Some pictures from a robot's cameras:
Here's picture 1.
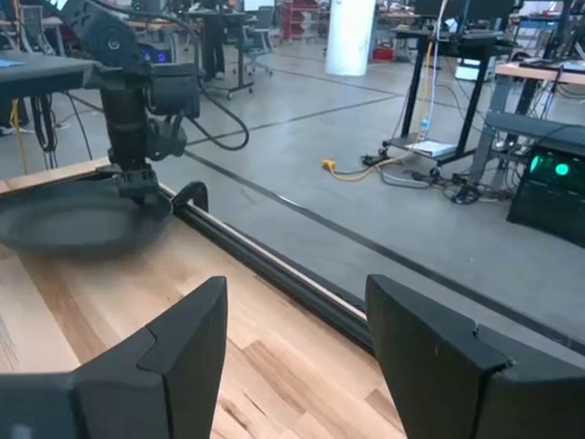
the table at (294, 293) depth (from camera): 0.47 m
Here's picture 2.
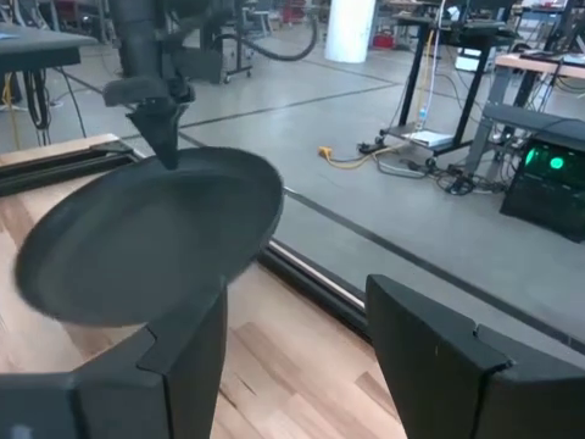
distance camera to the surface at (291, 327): 0.41 m
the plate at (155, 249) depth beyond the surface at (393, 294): 0.28 m
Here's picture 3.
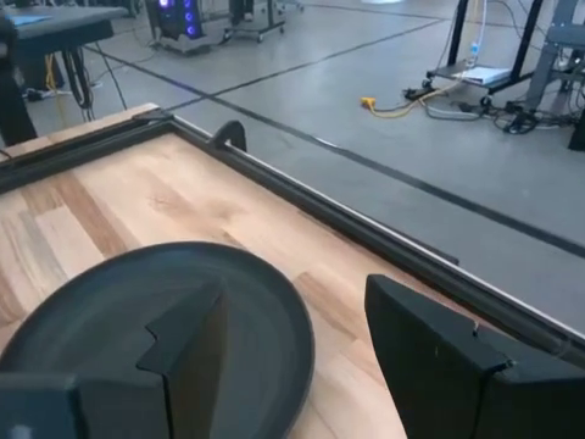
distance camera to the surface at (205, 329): 0.08 m
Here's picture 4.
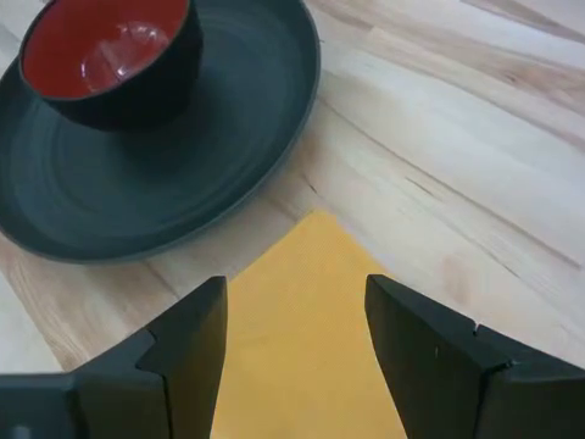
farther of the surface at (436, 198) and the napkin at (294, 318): the surface at (436, 198)
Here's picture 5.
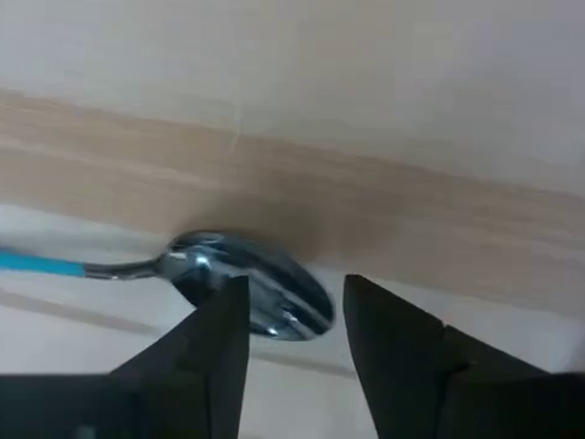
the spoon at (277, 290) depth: 0.11 m
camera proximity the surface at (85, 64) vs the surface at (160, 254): the surface at (85, 64)
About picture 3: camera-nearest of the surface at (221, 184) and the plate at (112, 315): the plate at (112, 315)
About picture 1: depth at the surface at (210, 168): 3.08 m
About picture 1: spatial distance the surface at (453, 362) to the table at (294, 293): 0.41 m
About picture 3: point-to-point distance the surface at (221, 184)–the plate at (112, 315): 0.25 m
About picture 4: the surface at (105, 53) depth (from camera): 0.26 m
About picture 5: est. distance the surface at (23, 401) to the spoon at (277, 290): 0.08 m
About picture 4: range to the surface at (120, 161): 0.27 m
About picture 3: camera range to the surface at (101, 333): 0.34 m
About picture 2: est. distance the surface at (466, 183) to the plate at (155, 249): 2.90 m
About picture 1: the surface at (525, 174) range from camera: 2.56 m
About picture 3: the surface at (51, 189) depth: 0.56 m
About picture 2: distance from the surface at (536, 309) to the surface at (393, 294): 2.11 m
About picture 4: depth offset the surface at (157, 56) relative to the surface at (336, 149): -0.04 m
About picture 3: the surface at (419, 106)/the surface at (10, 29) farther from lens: the surface at (419, 106)
